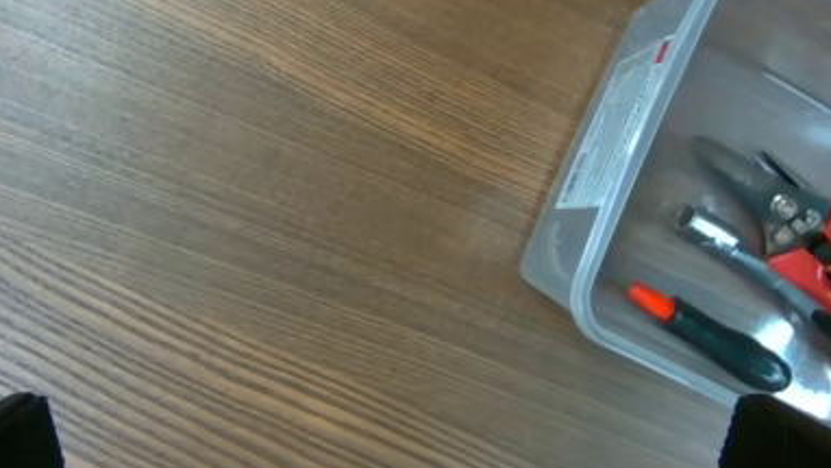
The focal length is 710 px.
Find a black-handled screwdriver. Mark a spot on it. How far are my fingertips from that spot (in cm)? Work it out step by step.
Where the fingertips would meet: at (389, 428), depth ≈ 9.5 cm
Black-handled screwdriver: at (732, 349), depth ≈ 36.2 cm
Forward = object depth - fingertip depth = 36.2 - 9.5 = 26.7 cm
Right of the fingertips ≈ 17.4 cm
Down from the fingertips ≈ 5.4 cm
Total distance = √(forward² + right² + down²) = √(26.7² + 17.4² + 5.4²) = 32.3 cm
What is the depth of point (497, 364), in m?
0.36
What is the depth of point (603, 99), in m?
0.35
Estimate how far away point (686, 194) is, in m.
0.38
